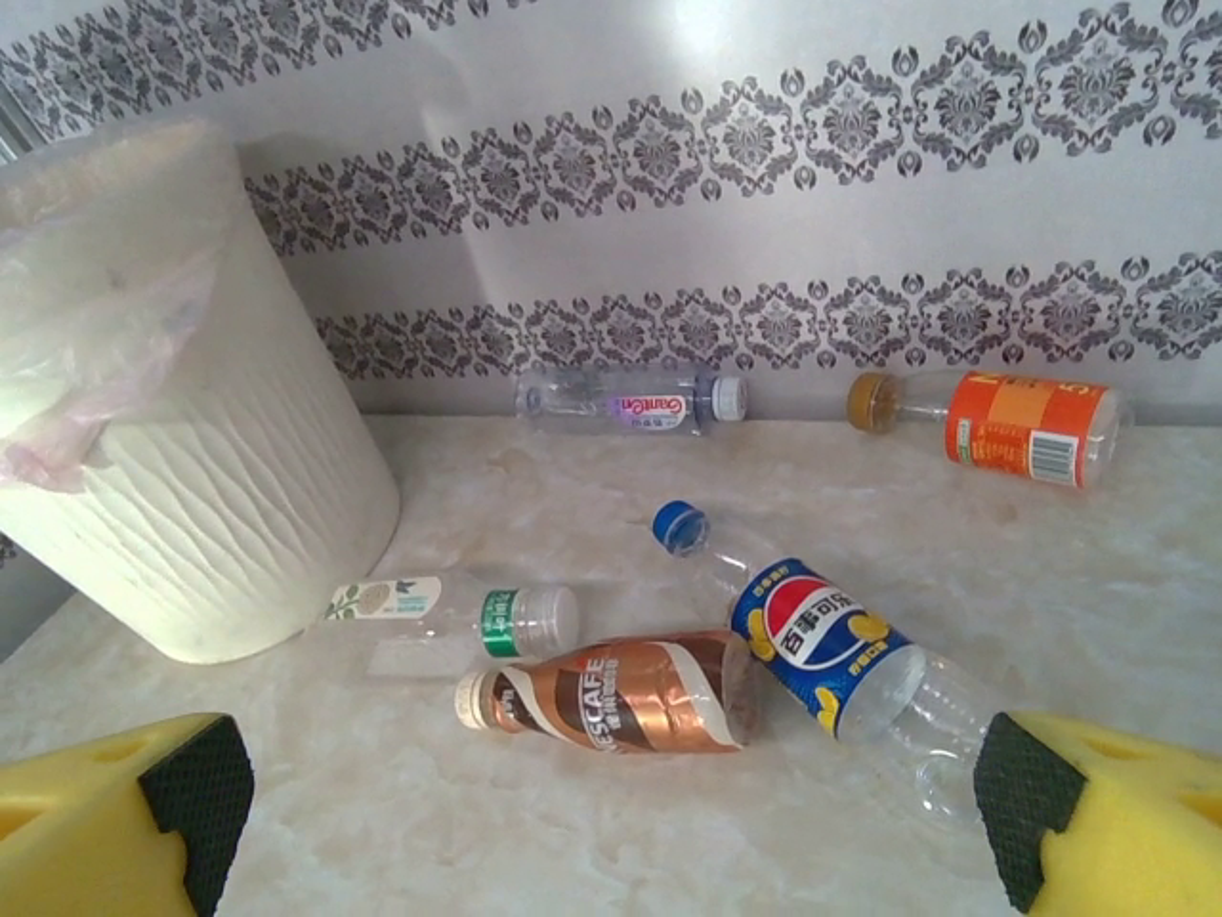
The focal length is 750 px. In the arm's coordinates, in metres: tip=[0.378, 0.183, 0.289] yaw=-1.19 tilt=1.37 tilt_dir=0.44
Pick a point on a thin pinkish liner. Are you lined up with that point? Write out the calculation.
Thin pinkish liner: pixel (105, 383)
Spot straight below the gripper: below the picture
Offset right in the picture ≈ -0.273 m
Offset up in the picture ≈ 0.271 m
Picture right, in the arm's axes = (cos(yaw), sin(yaw)) = (cos(-1.19), sin(-1.19)) = (0.372, -0.928)
Picture up, in the arm's axes = (-sin(yaw), cos(yaw)) = (0.928, 0.372)
Move = offset right · picture right + offset up · picture up = -0.273 · (0.372, -0.928) + 0.271 · (0.928, 0.372) = (0.150, 0.354) m
Goal = tip + move = (0.378, 0.183) + (0.150, 0.354) = (0.528, 0.537) m
Length of the move = √(0.150² + 0.354²) = 0.384 m
Lined up (within 0.02 m)? 0.384 ≥ 0.02, so no
